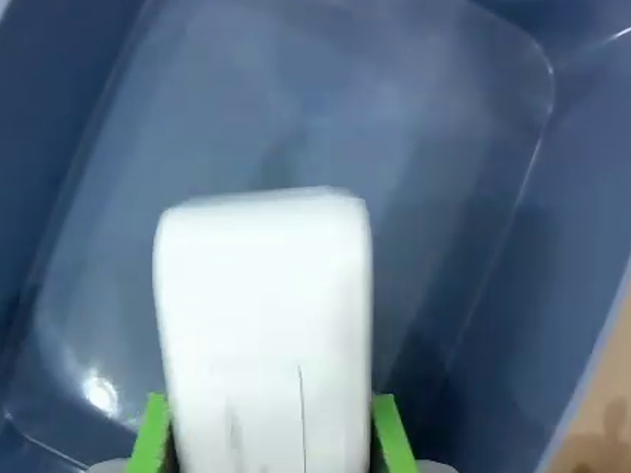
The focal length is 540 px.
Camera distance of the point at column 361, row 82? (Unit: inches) 8.6 inches
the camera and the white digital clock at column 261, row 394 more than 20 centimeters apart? no
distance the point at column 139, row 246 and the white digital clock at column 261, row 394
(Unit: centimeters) 11.4 centimeters
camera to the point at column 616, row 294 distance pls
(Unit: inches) 5.5 inches
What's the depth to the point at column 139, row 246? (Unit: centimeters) 21.8 centimeters
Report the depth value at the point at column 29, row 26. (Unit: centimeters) 14.2 centimeters
